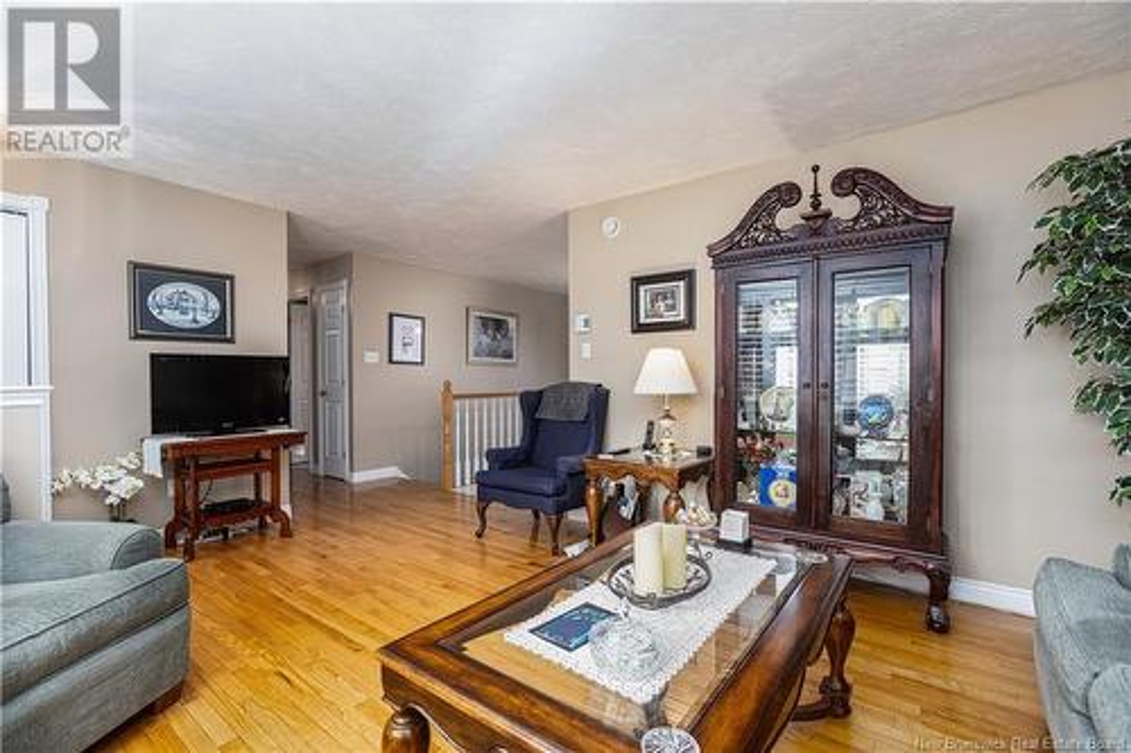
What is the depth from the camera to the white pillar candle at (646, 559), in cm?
134.0
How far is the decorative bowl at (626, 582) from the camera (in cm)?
140.8
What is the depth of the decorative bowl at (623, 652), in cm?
102.1
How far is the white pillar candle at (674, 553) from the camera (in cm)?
139.0
